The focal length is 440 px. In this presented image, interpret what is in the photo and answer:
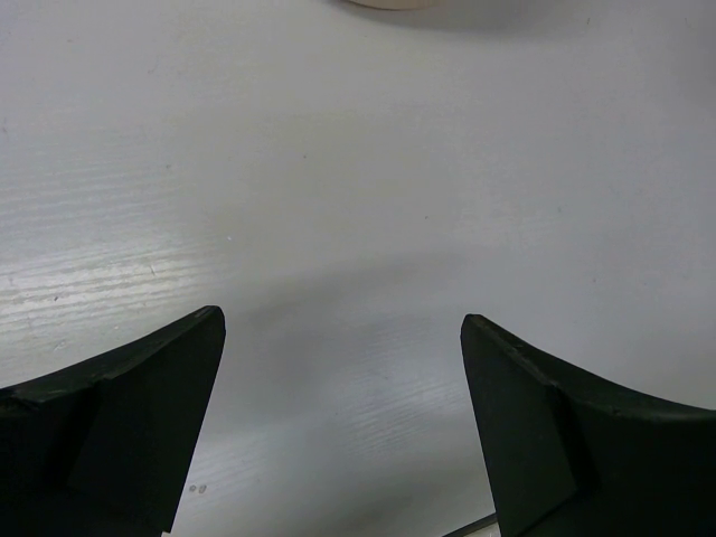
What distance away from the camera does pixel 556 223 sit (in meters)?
0.330

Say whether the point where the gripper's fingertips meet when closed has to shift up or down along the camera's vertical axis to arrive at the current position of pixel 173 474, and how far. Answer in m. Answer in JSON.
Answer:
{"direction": "down", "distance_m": 0.036}

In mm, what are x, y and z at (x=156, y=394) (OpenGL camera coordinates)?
(-47, -29, -103)

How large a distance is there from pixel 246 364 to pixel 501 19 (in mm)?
305

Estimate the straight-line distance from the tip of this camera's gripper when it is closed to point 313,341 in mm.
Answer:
119

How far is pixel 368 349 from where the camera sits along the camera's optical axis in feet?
0.903

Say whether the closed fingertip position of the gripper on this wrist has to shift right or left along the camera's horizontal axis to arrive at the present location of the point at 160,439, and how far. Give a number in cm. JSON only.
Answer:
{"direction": "left", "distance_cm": 4.2}

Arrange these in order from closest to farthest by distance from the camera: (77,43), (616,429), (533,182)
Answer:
(616,429) < (77,43) < (533,182)

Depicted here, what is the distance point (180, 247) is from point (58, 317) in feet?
0.225

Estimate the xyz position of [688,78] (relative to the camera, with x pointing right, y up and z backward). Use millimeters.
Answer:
(296, 173, -389)

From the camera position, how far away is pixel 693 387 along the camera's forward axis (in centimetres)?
36.7

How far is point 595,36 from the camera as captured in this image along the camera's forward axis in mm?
355

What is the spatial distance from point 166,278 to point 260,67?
5.37 inches

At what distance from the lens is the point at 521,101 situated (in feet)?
1.070

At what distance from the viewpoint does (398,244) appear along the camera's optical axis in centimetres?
28.6

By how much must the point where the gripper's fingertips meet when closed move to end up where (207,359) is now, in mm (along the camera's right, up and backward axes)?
(-41, -11, 12)

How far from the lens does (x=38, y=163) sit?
0.223 m

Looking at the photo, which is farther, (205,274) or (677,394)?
(677,394)

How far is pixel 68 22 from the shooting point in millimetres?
231

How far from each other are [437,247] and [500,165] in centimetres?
8.1

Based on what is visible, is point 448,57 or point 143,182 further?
point 448,57

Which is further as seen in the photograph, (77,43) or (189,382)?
(77,43)

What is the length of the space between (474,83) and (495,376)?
26.3cm

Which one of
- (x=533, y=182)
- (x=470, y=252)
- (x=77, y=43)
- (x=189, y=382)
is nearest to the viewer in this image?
(x=189, y=382)

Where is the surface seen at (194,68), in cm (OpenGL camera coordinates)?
(-9.4, 11.7, -25.1)

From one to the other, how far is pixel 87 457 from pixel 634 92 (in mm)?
443

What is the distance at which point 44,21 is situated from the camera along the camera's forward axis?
0.745 feet
